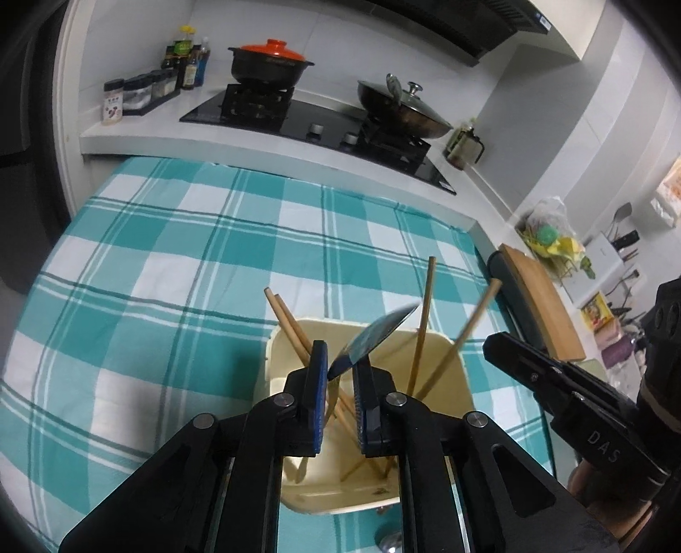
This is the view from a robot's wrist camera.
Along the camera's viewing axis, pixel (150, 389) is 19.6 centimetres out.
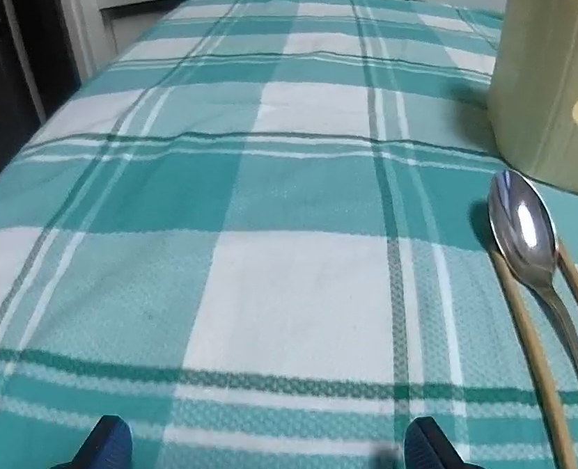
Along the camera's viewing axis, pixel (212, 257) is 18.9 centimetres out.
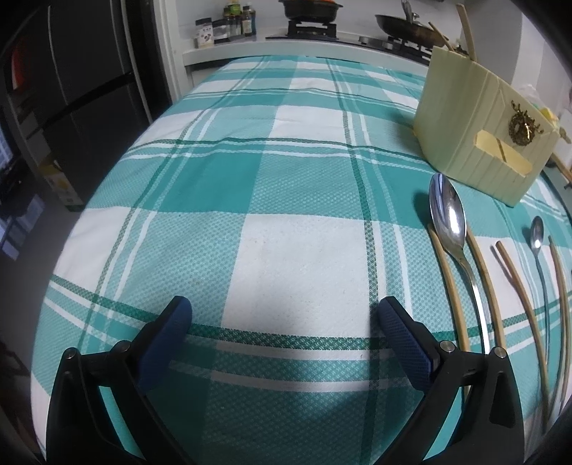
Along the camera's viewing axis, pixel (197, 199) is 15.2 centimetres out.
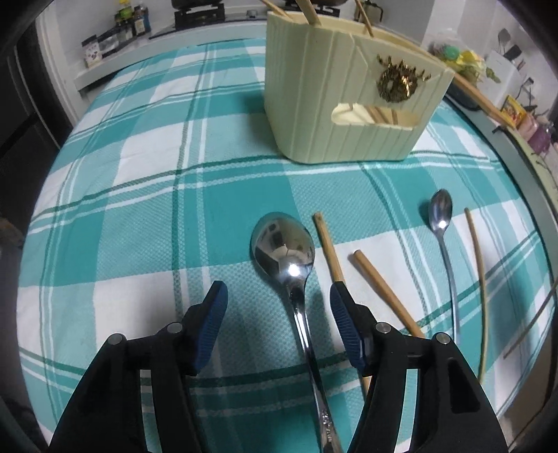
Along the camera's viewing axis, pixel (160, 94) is 25.6 centimetres out.
